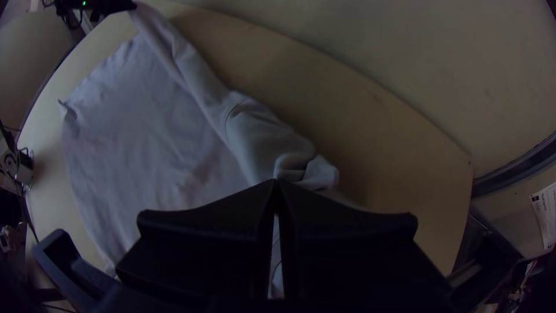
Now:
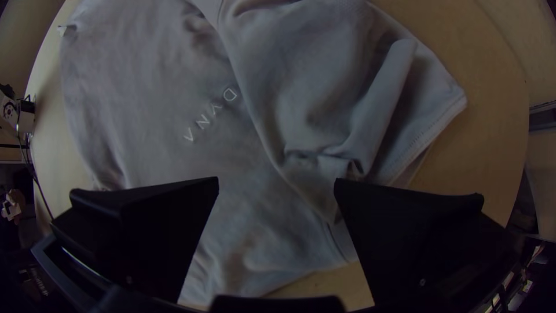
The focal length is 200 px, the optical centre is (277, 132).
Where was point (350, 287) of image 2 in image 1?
out of view
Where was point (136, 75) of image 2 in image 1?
[139, 200]
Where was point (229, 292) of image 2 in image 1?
out of view
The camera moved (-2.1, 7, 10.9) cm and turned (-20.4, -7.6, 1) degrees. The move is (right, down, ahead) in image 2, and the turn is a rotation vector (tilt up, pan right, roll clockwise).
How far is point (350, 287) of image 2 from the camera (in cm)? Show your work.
Match in image 1: out of view, so can't triangulate
Depth ≈ 13.1 cm
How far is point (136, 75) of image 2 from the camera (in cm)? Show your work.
Match in image 1: (139, 200)
Lens distortion: too large to triangulate
Depth ≈ 16.0 cm
